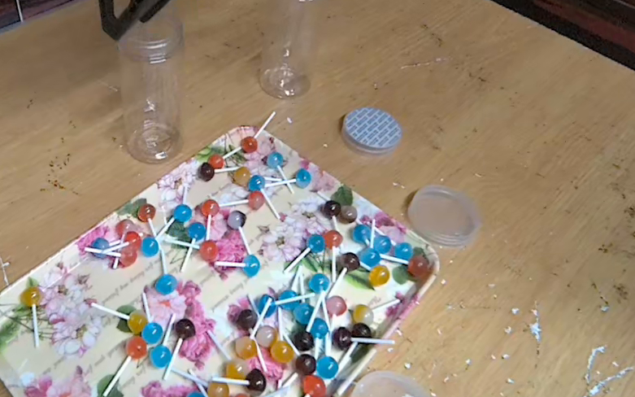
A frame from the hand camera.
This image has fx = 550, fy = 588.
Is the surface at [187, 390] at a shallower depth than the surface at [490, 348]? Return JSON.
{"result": true}
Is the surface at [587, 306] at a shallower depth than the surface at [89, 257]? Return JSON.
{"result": false}
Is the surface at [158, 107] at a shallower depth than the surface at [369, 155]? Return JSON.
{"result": true}
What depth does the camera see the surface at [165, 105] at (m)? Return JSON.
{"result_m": 0.438}
